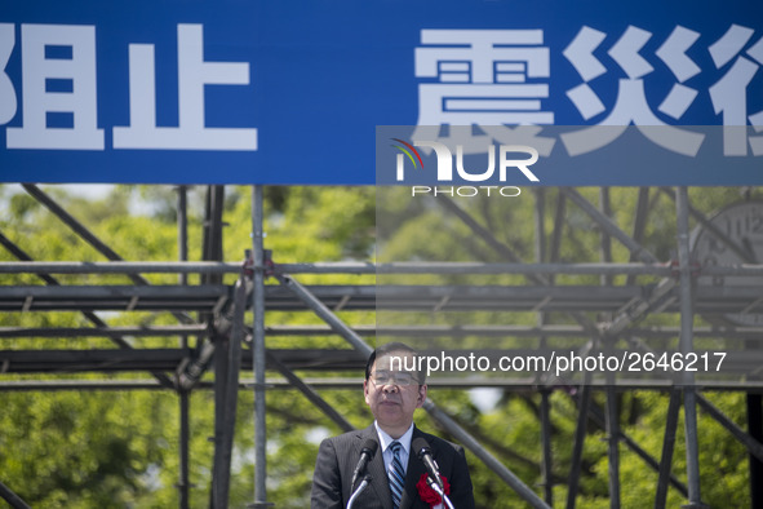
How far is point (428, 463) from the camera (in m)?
12.531
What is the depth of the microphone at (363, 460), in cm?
1234.4
